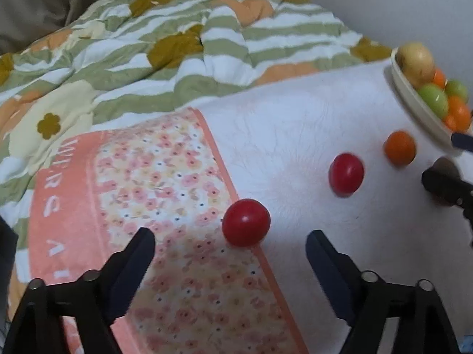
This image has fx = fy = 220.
Query: Looking at the picture, what's the actual width of the red cherry tomato located at x=245, y=222, in cm? A rough figure will do. Answer in JSON.
Result: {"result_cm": 3}
Query: From where this photo was taken, how far away is the red cherry tomato located at x=245, y=222, in cm? A rough figure will do. Answer in JSON.
Result: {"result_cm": 13}
